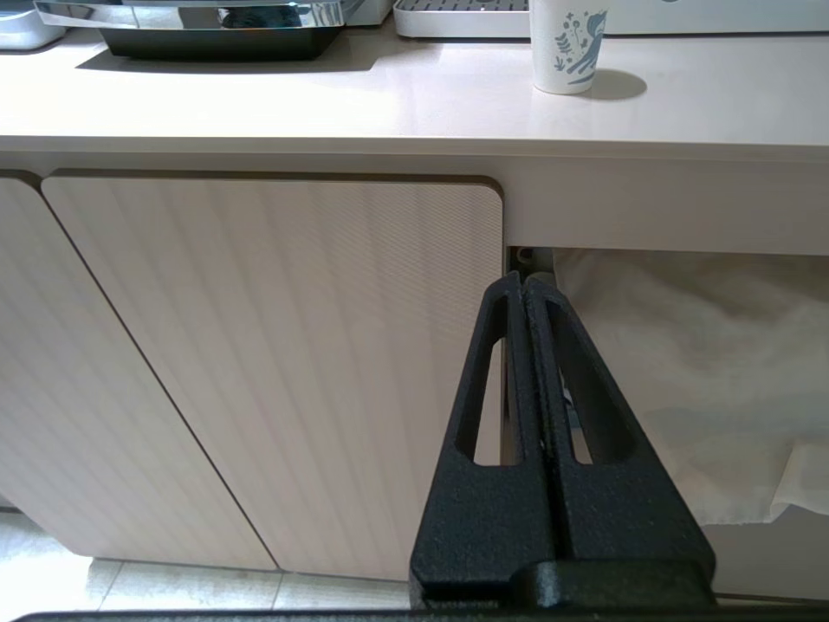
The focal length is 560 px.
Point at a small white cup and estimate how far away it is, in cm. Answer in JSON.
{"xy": [564, 48], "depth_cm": 45.3}
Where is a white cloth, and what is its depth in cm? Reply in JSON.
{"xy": [822, 373], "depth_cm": 70.5}
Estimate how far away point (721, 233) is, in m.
0.47
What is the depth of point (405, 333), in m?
0.57
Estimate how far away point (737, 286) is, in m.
0.73
